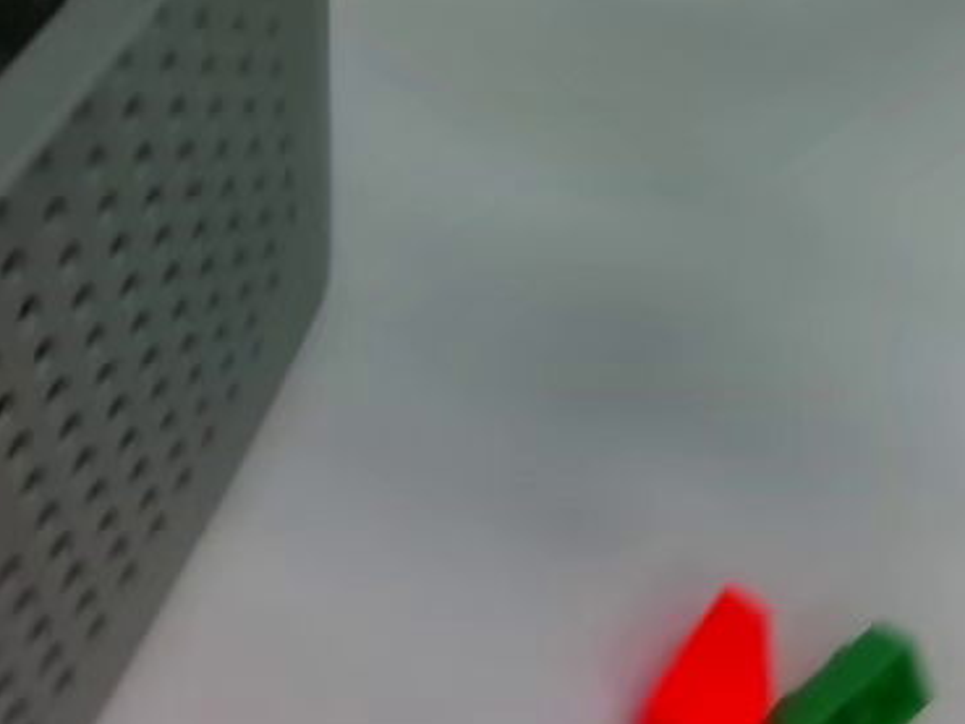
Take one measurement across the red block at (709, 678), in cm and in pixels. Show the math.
True size ≈ 1.9 cm
Endpoints: (676, 656), (767, 717)
Size in the image = √((767 - 676)² + (717 - 656)²) = 110 px
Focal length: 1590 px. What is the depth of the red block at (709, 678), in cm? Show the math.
Depth = focal length · true size / size in the image = 1590 · 1.9 / 110 = 27.5 cm
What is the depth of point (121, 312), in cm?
24.6
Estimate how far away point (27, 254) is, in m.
0.213
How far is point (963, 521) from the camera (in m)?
0.331
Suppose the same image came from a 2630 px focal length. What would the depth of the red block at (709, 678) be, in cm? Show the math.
Depth = focal length · true size / size in the image = 2630 · 1.9 / 110 = 45.4 cm
